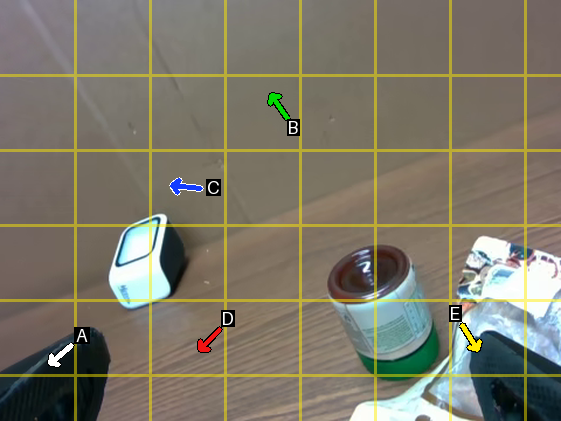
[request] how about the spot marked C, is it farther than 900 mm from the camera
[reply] No
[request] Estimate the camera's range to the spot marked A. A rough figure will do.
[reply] 75 mm
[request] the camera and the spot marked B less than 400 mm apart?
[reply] No
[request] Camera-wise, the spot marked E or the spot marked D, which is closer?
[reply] The spot marked E
